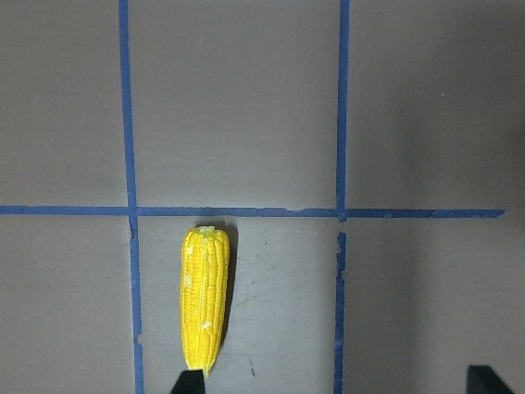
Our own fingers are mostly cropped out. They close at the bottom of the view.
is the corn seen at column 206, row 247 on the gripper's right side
no
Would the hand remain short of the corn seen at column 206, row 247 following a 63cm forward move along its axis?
no
